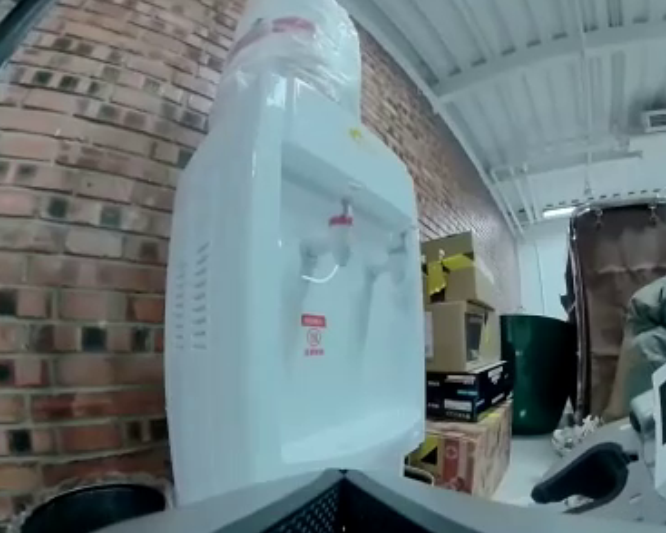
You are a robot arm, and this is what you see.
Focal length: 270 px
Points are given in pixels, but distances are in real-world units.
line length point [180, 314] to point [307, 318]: 17.7 centimetres
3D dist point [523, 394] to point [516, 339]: 33.3 centimetres
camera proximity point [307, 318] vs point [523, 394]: Point [307, 318]
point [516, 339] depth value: 124.0 centimetres
